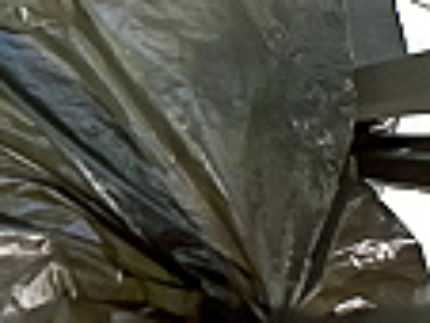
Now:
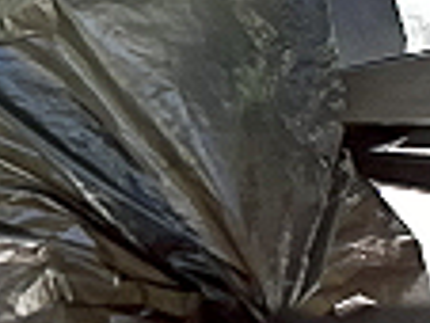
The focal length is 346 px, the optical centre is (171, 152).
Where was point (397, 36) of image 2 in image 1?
[400, 50]
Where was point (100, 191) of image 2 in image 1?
[109, 183]
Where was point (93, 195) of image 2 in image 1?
[101, 187]
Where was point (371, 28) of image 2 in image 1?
[374, 41]
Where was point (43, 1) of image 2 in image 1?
out of view
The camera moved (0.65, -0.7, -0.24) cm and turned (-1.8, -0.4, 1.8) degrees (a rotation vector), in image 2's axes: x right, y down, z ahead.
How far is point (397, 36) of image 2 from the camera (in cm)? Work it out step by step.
Same point in image 1: (400, 50)
Lens distortion: small
With the camera's turn undone = (400, 50) rotated by (1.8, 0.4, -1.8) degrees = (402, 30)
Parallax in y = 30 - 36 = -6 px, too small to triangulate
Depth by eye ≈ 53.1 cm
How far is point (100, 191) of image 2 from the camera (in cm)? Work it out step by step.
Same point in image 1: (109, 183)
Lens distortion: small
With the camera's turn undone = (109, 183) rotated by (1.8, 0.4, -1.8) degrees = (112, 174)
Parallax in y = 174 - 191 = -17 px
Pixels from centre = 174 - 152 = 22 px
Depth = (focal length · move down - pixels from centre · move ahead) / parallax = (346 · (-0.7) - 22 · (-0.24)) / (-17) = (-242.2 - (-5.28)) / (-17) = -236.92 / (-17) = 13.9 cm
